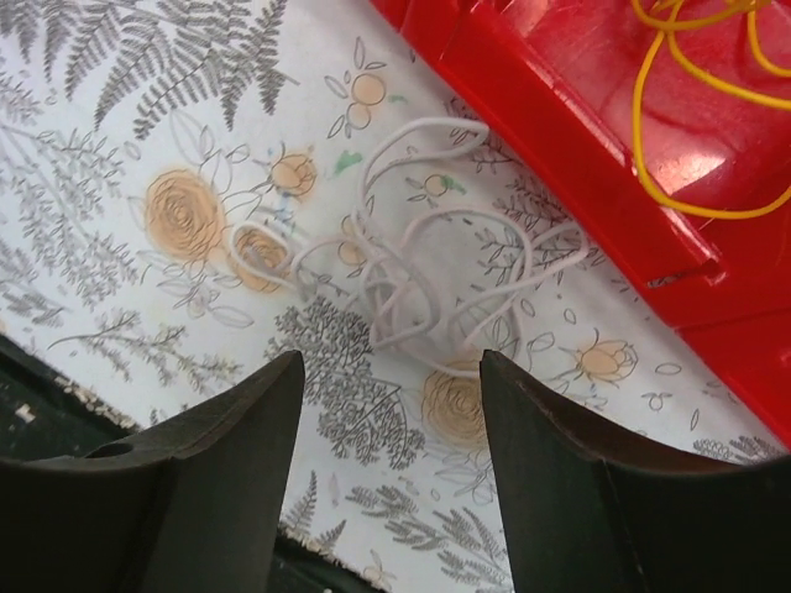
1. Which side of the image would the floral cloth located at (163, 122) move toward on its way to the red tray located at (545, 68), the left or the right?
right
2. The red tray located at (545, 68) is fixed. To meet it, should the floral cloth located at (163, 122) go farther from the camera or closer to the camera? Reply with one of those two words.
closer
